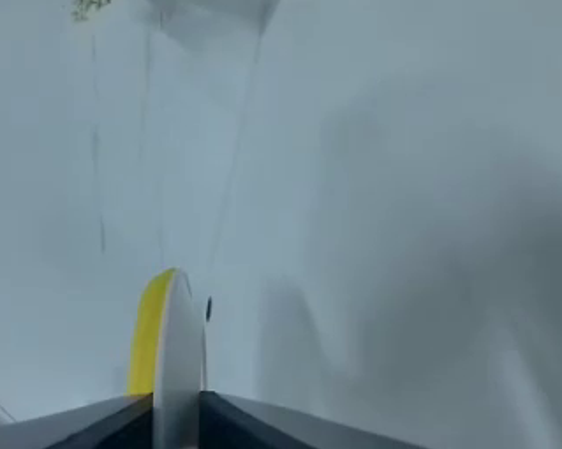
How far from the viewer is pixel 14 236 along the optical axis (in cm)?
52.4

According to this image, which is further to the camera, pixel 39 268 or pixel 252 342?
pixel 39 268

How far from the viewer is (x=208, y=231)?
686 mm

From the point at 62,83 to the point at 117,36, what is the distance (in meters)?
0.156

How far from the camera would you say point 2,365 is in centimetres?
79.8

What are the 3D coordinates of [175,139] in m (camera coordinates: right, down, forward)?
(-0.219, -0.193, 0.549)

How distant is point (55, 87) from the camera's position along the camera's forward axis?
16.13 inches

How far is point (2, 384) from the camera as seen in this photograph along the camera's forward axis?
895 millimetres

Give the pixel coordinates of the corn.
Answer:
(141, 331)

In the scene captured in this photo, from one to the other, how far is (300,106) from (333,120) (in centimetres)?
8.4

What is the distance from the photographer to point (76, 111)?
451 mm

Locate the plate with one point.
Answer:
(177, 381)

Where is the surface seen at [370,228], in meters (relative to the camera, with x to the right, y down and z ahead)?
(0.053, 0.001, 0.165)

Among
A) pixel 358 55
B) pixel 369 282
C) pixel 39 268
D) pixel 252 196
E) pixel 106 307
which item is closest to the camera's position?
pixel 369 282

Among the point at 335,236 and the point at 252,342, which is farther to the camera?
the point at 252,342

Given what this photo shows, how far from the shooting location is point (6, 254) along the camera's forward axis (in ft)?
1.762

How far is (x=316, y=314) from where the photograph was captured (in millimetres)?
198

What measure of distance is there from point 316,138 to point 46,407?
228.4 cm

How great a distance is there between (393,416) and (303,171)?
21.0 centimetres
